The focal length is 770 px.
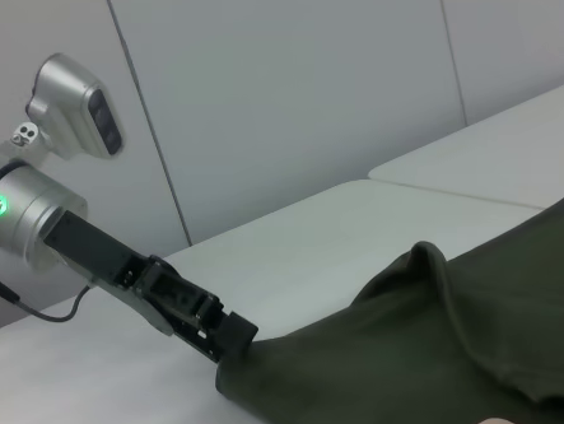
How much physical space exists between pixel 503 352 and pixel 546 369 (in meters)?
0.032

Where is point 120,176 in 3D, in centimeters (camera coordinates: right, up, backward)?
(-17.9, 4.0, -84.5)

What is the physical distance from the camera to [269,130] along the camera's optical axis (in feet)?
2.985

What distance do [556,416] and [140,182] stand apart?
56.7 cm

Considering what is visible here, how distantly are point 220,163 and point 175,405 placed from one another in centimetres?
42.7

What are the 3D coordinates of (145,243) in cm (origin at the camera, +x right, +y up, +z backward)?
(-15.5, -3.6, -86.9)

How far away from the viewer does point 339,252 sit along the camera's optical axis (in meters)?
0.696

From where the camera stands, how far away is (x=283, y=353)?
19.78 inches

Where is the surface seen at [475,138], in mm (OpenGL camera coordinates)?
(231, 88, -940)

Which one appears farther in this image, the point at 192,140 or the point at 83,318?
the point at 192,140

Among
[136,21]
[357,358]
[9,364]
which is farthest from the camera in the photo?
[136,21]

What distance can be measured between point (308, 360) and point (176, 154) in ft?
1.429

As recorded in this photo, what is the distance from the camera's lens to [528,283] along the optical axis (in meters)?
0.534

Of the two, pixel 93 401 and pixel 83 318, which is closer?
pixel 93 401

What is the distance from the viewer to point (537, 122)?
924mm

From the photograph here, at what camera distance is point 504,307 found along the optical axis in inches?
19.95

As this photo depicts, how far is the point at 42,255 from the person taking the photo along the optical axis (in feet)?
1.527

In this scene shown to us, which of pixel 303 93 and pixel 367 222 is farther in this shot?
pixel 303 93

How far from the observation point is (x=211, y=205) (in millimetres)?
896

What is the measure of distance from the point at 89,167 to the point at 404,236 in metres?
0.354

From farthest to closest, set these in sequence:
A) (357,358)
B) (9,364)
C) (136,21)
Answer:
(136,21), (9,364), (357,358)

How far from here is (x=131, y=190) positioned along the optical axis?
853mm

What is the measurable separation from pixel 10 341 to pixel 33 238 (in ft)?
0.965
